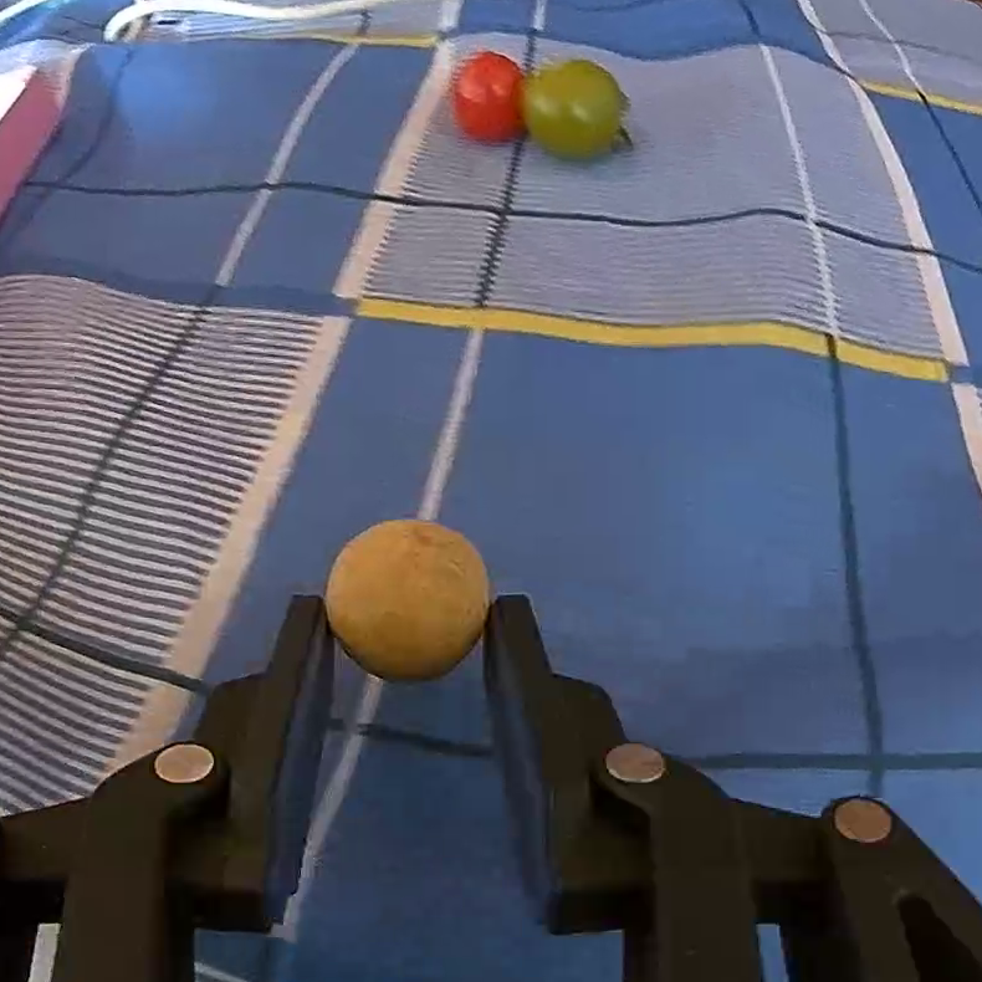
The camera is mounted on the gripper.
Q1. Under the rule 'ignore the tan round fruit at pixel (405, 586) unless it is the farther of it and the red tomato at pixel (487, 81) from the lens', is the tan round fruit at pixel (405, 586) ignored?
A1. yes

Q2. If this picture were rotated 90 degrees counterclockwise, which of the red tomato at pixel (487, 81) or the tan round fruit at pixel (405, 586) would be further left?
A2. the red tomato

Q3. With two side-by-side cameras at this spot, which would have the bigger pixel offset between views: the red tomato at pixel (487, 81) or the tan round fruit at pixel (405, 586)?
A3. the tan round fruit

